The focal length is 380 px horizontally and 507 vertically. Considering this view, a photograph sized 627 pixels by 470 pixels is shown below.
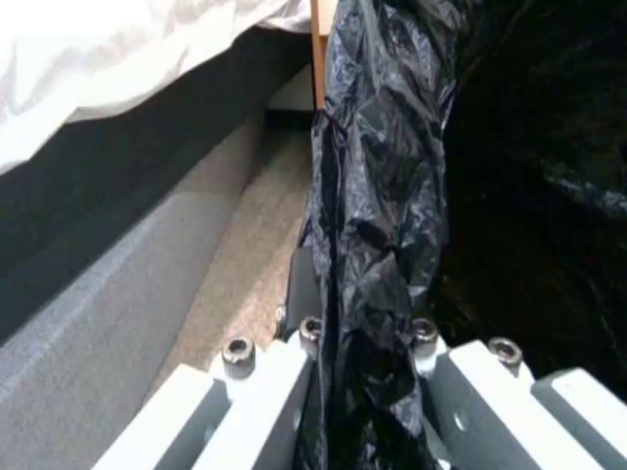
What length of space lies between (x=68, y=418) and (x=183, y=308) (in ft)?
0.77

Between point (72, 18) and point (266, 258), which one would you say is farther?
point (266, 258)

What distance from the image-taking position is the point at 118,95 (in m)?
0.37

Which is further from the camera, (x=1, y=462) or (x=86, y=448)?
(x=86, y=448)

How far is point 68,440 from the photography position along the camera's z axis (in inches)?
15.55

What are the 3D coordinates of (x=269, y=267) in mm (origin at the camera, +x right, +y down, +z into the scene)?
(-81, 46, 710)

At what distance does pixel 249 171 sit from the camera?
0.96 m

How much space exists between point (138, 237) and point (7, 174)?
17.7 cm

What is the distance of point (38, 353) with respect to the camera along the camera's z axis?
359mm

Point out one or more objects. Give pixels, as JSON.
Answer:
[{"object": "wrinkly black bag", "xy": [384, 153]}]

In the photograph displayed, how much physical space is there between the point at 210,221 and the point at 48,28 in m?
0.43

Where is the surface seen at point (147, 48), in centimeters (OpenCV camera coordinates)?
(-17.2, -14.6, 39.3)

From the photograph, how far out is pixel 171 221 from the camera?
1.835 ft

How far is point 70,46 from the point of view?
31.3 cm

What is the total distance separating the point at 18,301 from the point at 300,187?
62.4 centimetres

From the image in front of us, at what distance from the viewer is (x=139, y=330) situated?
49.8 centimetres

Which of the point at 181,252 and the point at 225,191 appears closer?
the point at 181,252

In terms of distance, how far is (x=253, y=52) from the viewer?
0.65 metres
